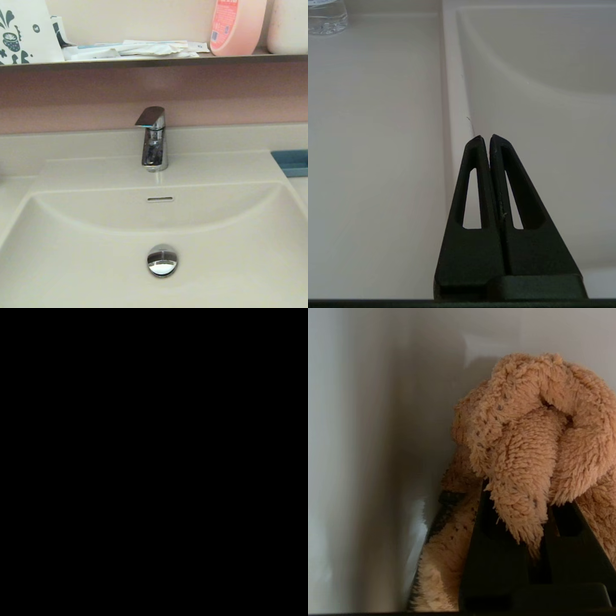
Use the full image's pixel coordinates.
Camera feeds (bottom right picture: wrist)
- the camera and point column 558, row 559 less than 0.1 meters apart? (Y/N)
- Y.
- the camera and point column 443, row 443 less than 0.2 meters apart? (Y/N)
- Y.
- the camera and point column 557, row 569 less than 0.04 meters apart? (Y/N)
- N.
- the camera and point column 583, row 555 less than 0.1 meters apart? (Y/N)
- Y.
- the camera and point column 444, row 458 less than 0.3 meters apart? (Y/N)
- Y.
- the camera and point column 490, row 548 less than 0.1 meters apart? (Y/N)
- Y.
